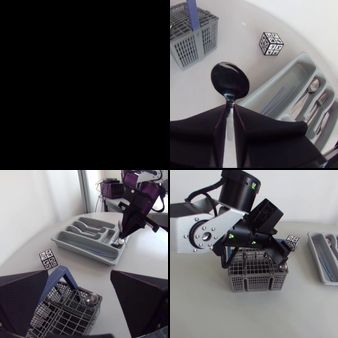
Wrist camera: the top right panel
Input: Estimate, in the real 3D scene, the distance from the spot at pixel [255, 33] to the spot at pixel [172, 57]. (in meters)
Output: 0.34 m.
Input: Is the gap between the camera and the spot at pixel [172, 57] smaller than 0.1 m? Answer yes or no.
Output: No.
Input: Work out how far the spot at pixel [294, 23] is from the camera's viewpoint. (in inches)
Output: 21 in.
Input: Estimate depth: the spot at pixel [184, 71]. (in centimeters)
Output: 26 cm.
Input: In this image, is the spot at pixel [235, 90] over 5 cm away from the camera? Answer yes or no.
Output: Yes.
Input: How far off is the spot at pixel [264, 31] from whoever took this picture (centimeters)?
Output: 45 cm.
